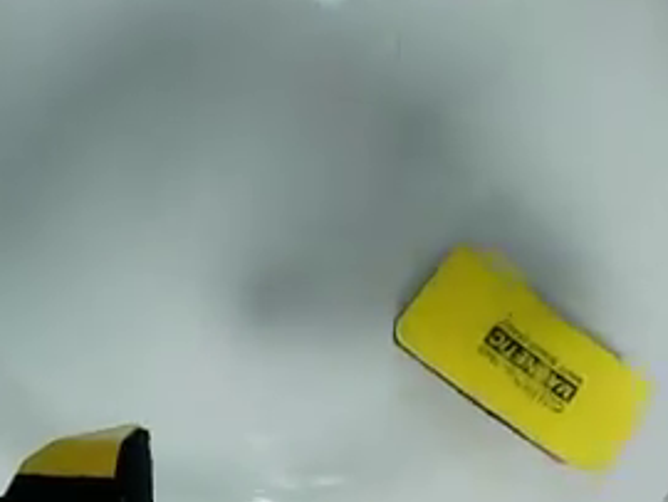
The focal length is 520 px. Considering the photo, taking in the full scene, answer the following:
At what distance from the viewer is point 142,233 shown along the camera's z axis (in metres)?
0.232

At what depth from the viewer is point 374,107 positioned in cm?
24.8

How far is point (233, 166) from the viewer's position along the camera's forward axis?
24.0 cm

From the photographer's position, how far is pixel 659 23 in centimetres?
26.8

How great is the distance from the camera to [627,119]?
250mm

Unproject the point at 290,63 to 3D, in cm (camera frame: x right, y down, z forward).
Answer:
(-2.5, -9.4, 25.4)

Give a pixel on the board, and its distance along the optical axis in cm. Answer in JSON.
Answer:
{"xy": [258, 102], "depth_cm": 24.8}

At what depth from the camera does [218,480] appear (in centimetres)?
20.8

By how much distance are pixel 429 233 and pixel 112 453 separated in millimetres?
178

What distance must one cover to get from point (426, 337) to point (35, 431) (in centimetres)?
18.9

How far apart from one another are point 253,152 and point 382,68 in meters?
0.078

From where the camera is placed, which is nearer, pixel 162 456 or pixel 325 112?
pixel 162 456

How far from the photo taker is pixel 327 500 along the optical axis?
20.7 cm

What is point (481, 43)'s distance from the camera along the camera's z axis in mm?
259

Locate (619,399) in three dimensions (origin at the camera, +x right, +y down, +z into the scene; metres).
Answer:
(0.116, 0.065, 0.188)

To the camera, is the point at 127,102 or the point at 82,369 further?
the point at 127,102

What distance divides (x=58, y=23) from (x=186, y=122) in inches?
4.71

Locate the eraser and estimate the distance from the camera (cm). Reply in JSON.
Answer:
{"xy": [523, 352], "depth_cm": 19.6}
